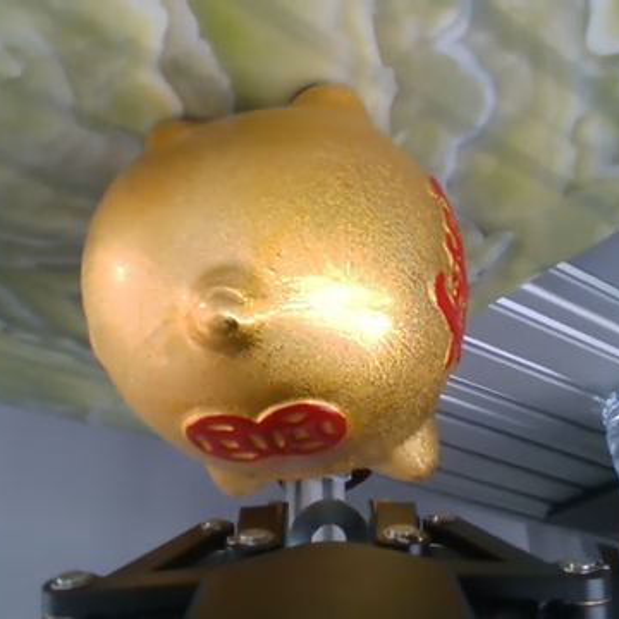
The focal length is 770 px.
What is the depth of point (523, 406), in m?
0.517
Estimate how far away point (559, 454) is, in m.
0.588
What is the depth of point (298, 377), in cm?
22.2
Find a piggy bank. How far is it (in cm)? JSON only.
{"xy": [274, 275], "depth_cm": 21.3}
